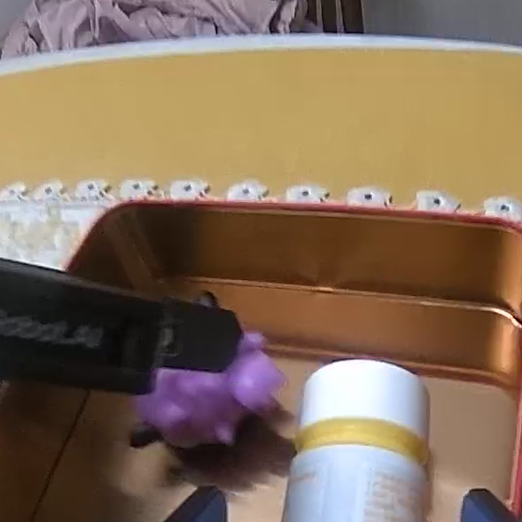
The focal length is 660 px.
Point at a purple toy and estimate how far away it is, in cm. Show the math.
Pixel: (195, 409)
Edge pixels: (150, 426), (280, 370)
Apparent size = sqrt((280 - 150)^2 + (426 - 370)^2) = 142 px
Physical size ≈ 5.1 cm
Depth = focal length * physical size / apparent size = 660 * 5.1 / 142 = 23.7 cm
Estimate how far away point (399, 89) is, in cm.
40.6
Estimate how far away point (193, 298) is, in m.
0.30
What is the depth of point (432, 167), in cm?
35.4
